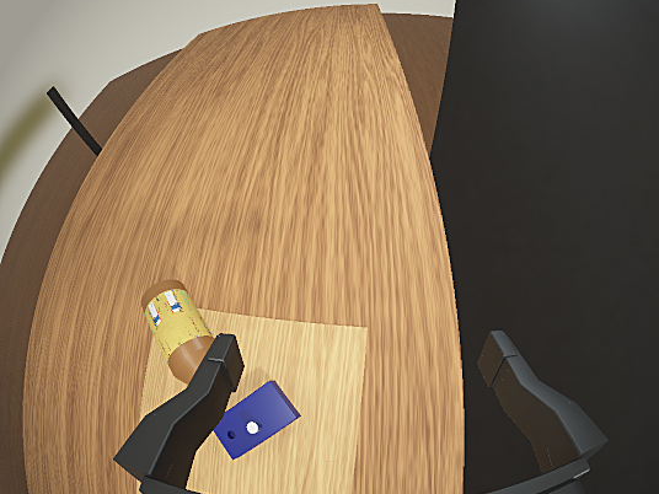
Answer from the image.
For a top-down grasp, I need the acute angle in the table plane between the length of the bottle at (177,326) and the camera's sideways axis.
50°.
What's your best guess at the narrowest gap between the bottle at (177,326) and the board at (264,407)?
0.012 meters.
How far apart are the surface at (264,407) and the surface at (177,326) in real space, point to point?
0.112 meters.
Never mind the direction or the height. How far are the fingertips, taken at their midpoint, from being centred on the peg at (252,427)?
0.116 meters.
